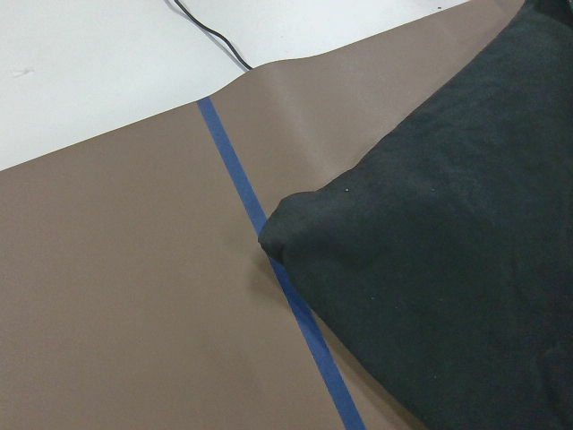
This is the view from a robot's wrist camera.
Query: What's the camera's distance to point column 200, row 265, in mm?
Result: 262 mm.
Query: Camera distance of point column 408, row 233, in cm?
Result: 25.5 cm.
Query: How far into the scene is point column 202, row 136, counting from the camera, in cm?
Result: 29.6 cm.
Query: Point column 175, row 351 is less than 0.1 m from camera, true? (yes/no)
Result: No.
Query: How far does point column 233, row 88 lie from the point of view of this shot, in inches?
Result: 12.2 in.
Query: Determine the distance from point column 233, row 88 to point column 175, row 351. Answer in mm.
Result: 188 mm.
